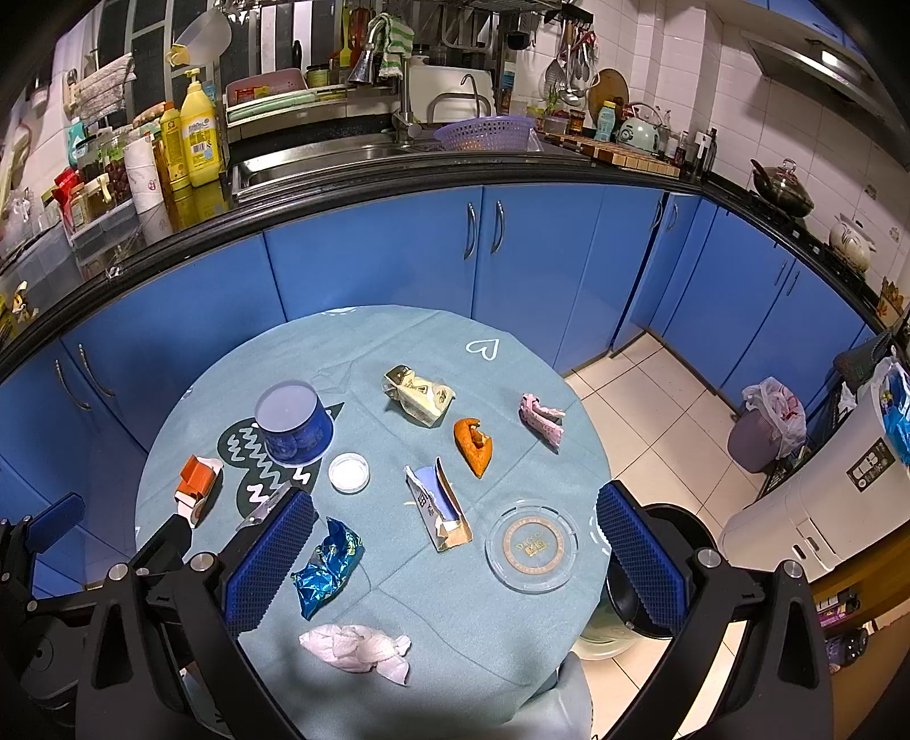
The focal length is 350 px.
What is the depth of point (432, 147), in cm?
74.2
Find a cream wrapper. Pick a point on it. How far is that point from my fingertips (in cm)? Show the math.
Where the fingertips would meet: pixel (457, 483), depth ~ 12.9 cm
Cream wrapper: pixel (418, 395), depth ~ 37.1 cm
Ahead = object depth - fingertip depth = 37.1 - 12.9 = 24.2 cm
Right of the fingertips ~ -3.9 cm
Down from the fingertips ~ -2.7 cm
Distance = sqrt(ahead**2 + right**2 + down**2) = sqrt(24.2**2 + (-3.9)**2 + (-2.7)**2) = 24.7 cm
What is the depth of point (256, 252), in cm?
40.9
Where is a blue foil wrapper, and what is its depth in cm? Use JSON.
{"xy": [330, 561], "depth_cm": 25.1}
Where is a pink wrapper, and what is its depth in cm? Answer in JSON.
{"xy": [541, 420], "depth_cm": 35.7}
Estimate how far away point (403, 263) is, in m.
0.570
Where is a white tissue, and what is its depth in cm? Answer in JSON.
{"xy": [358, 648], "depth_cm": 19.9}
